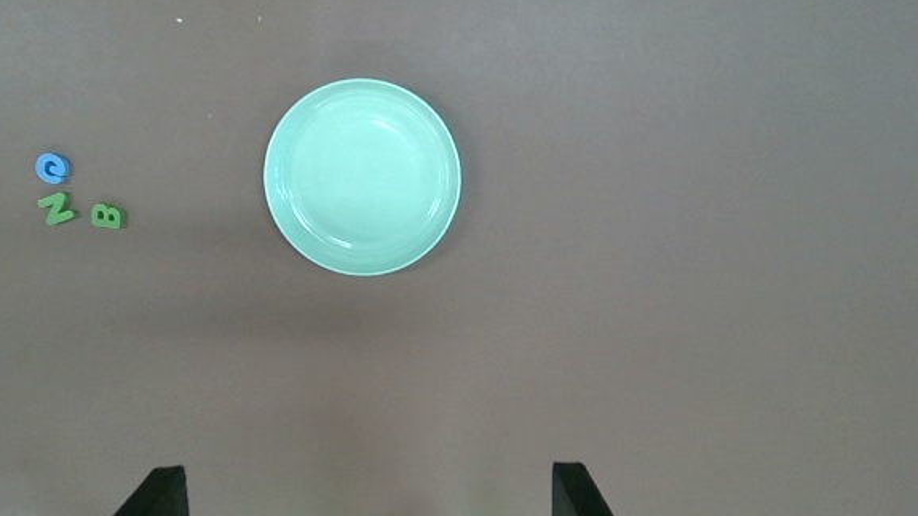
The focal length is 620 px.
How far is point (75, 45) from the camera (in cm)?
62.8
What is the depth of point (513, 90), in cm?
62.4
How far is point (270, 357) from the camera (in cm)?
69.3
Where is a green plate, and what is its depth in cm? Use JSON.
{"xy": [363, 163], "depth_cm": 64.0}
